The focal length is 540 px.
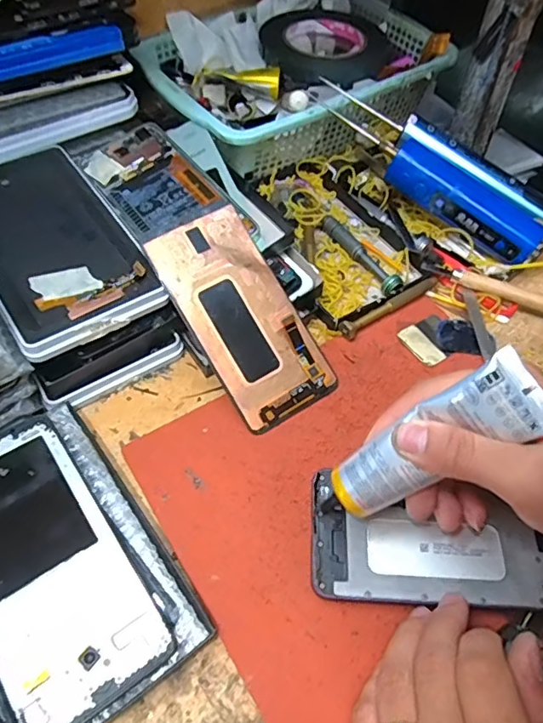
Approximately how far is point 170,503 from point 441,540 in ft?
0.508

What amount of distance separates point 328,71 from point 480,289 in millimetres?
257

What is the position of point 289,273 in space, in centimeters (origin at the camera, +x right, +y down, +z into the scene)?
(1.3, -6.3, 38.2)

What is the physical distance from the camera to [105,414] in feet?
1.166

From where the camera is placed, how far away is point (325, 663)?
0.267 m

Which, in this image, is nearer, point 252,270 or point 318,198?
point 252,270

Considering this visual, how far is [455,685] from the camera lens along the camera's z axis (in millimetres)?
218

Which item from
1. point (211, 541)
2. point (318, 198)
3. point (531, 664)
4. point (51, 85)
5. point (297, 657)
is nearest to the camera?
point (531, 664)

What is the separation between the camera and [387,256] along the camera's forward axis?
1.437 feet

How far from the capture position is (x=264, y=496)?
1.045ft

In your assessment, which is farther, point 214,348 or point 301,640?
point 214,348

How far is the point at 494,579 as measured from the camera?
28.4cm

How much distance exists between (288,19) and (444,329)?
36.5cm

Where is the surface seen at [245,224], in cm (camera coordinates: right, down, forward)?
(-1.8, -9.5, 37.3)

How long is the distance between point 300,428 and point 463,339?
139 millimetres

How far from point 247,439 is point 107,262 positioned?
0.152 meters

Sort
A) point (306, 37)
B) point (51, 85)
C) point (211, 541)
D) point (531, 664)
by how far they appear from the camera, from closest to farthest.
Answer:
1. point (531, 664)
2. point (211, 541)
3. point (51, 85)
4. point (306, 37)

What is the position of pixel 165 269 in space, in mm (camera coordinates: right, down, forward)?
(-69, -60, 348)

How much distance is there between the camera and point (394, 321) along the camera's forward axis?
398 millimetres

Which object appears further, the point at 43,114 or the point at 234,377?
the point at 43,114

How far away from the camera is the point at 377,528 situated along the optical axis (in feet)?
0.991

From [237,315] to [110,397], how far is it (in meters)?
0.102

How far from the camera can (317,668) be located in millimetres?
265
